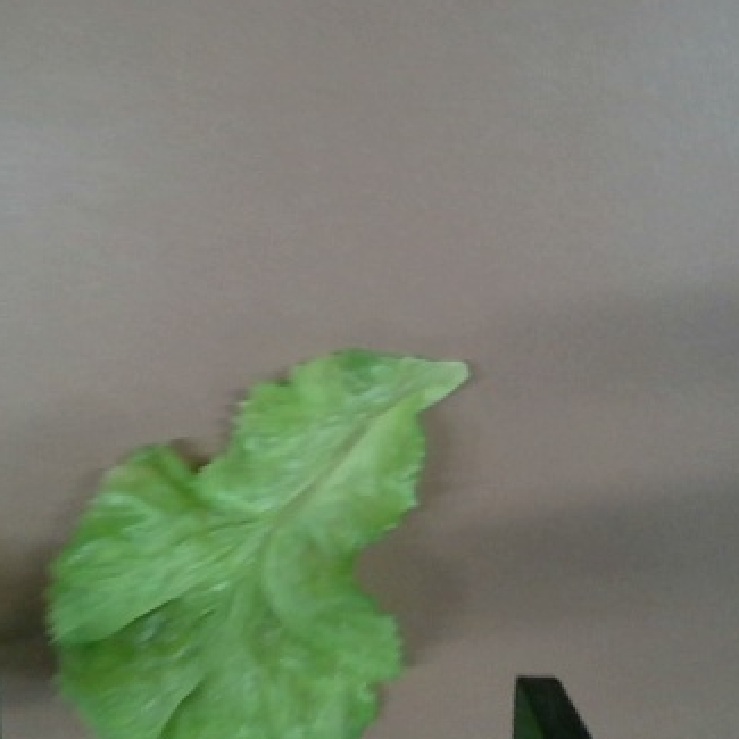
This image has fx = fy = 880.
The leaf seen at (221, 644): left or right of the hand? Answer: left
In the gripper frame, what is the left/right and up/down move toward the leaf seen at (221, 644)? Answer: left by 22 mm / down by 45 mm
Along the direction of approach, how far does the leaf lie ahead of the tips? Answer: 126 mm
